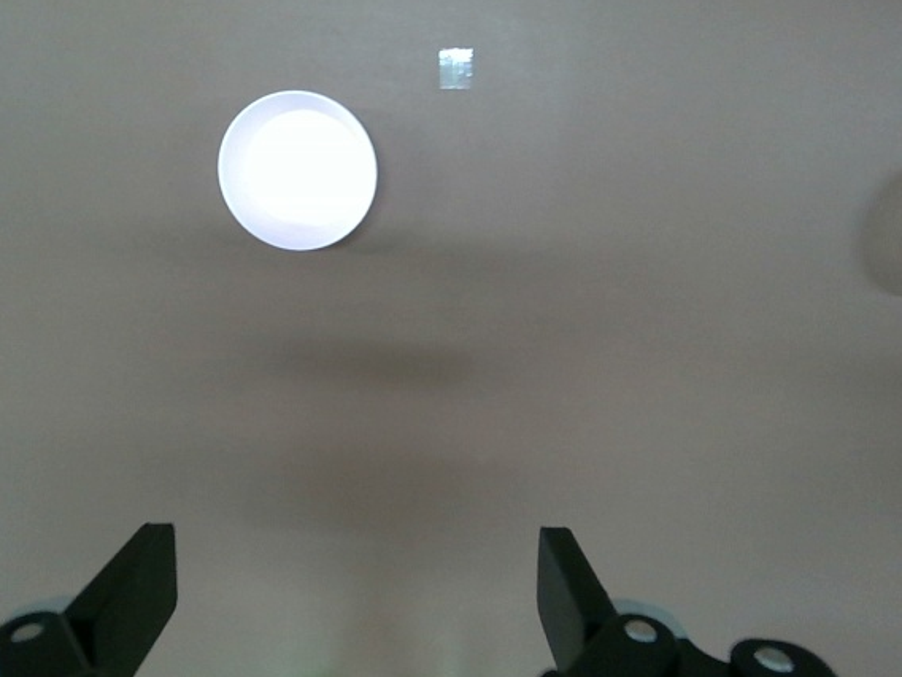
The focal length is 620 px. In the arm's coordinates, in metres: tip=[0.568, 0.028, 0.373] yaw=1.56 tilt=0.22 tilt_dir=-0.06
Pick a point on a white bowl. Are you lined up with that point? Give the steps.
White bowl: at (296, 162)
Going straight down, the gripper lands at: (389, 243)
Offset right in the image ≈ -0.076 m
Offset up in the image ≈ 0.071 m
Image right, in the arm's axes = (cos(yaw), sin(yaw)) = (cos(1.56), sin(1.56)) = (0.011, 1.000)
Image up, in the arm's axes = (-sin(yaw), cos(yaw)) = (-1.000, 0.011)
Move = offset right × image right + offset up × image up = -0.076 × (0.011, 1.000) + 0.071 × (-1.000, 0.011) = (-0.072, -0.075) m
Target = tip + move = (0.568, 0.028) + (-0.072, -0.075) = (0.496, -0.047) m
Distance to move = √((-0.072)² + (-0.075)²) = 0.104 m
Lined up (within 0.02 m)? 0.104 ≥ 0.02, so no
